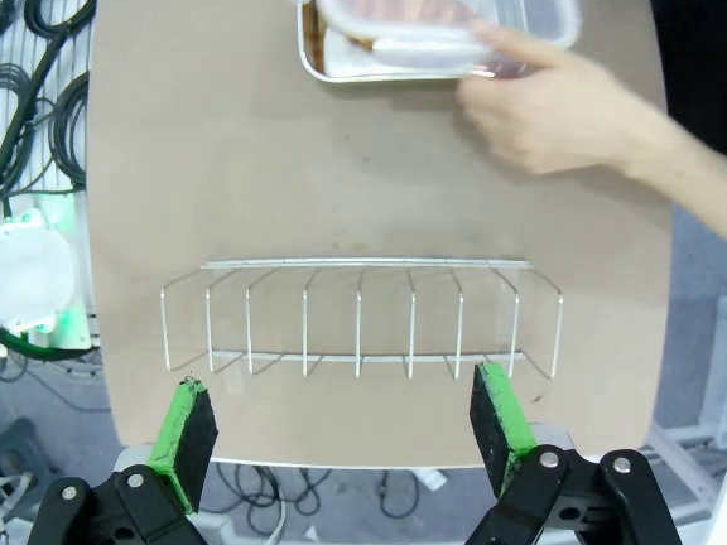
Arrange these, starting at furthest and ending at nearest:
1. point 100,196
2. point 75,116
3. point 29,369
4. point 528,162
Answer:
point 29,369
point 75,116
point 100,196
point 528,162

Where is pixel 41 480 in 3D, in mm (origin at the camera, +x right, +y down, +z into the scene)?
(-1273, 816, 1364)

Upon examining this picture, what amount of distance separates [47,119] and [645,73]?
77.9cm

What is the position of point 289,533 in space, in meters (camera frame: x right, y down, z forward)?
(-0.260, 0.931, 1.451)

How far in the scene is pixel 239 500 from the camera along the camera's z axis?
4.731 ft

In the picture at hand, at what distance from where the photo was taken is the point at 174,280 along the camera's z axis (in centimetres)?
42.3

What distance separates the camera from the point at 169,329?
0.430m

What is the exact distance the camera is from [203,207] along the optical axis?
1.355ft

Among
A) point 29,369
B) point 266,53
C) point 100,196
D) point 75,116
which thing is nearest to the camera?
point 266,53

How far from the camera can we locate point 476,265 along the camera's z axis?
403mm

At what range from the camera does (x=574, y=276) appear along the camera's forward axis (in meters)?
0.401

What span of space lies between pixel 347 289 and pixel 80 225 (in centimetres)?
41.7

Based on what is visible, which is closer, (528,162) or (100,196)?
(528,162)

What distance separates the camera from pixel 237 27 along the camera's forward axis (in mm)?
389

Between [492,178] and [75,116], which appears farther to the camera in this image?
[75,116]

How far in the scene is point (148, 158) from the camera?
410 mm

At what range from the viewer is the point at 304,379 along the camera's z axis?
1.402 feet

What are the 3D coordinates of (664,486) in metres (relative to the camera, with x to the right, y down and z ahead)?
(1.169, 0.814, 1.367)

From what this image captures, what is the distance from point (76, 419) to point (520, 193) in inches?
67.33

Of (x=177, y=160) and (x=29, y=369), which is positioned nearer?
(x=177, y=160)

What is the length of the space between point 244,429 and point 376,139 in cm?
31.0

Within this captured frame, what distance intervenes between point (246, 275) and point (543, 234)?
0.905ft

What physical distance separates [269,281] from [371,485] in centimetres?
121.8
